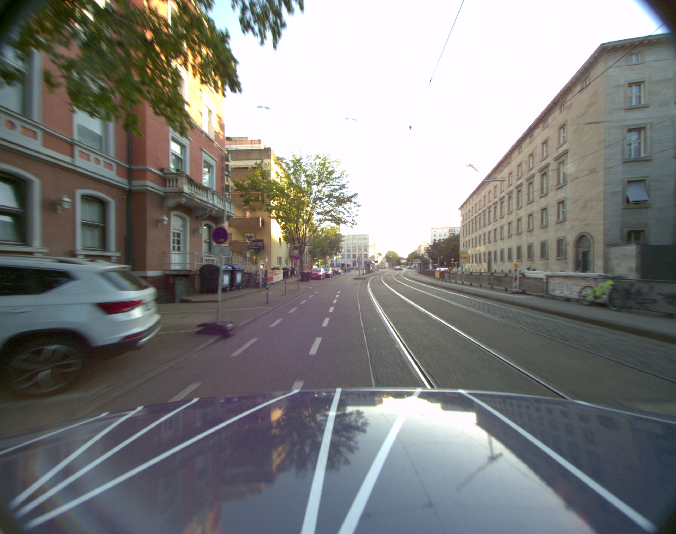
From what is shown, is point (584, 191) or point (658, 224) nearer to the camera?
point (658, 224)

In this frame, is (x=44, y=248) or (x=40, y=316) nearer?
(x=40, y=316)

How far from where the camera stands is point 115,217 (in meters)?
9.68

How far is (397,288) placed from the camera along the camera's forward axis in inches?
660

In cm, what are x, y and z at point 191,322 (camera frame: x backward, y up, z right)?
(-684, -152, -426)

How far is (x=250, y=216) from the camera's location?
28443 mm

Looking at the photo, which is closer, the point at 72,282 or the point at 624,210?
the point at 72,282

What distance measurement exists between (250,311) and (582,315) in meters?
10.5

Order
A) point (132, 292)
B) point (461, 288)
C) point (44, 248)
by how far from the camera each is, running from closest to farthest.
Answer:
point (132, 292), point (44, 248), point (461, 288)

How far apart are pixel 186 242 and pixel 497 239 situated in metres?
49.9

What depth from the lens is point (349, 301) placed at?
11311 millimetres

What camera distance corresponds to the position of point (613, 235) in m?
20.4

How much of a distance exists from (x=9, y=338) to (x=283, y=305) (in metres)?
7.76

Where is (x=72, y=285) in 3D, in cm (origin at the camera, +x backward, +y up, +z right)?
(-299, -19, -337)

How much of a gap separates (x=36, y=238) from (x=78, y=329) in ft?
25.0

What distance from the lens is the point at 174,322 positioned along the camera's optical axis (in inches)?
264

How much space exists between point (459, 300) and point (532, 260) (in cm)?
3013

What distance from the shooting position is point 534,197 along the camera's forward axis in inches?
1248

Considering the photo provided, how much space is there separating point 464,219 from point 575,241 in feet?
168

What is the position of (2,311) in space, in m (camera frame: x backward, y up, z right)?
(-2.61, -0.46, -3.70)

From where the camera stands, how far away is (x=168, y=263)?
37.6 ft

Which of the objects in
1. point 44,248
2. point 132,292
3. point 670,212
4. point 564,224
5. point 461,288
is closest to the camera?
point 132,292

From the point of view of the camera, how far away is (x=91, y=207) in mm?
9150
